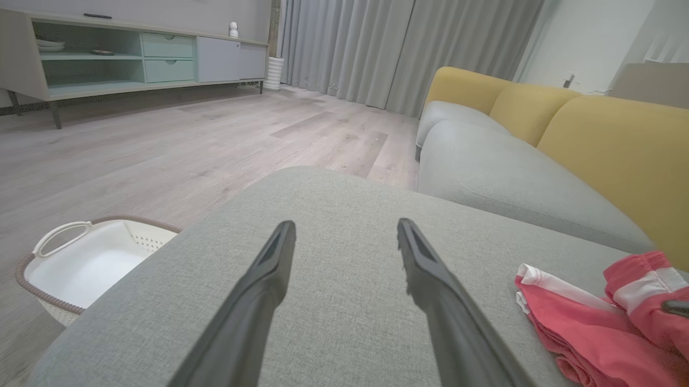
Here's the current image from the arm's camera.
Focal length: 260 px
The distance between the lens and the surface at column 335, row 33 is 351.5cm.
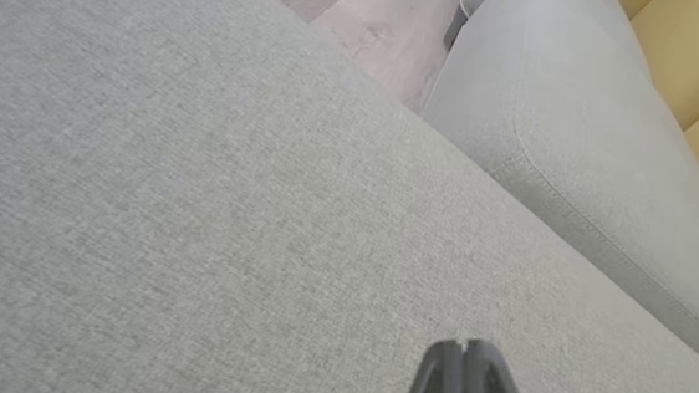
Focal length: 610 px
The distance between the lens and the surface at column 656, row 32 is 225.3cm.
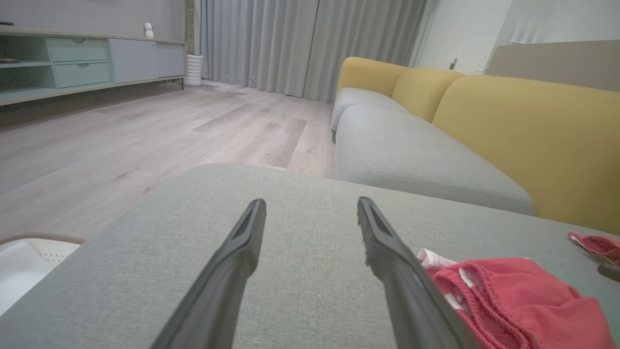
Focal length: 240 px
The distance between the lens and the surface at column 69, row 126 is 136.0cm.
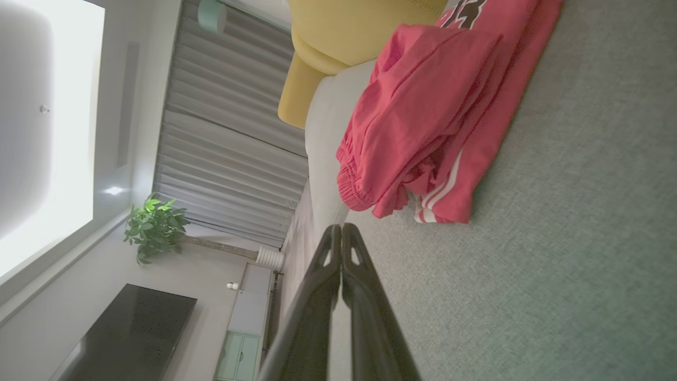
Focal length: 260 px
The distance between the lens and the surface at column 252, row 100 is 356.6cm.
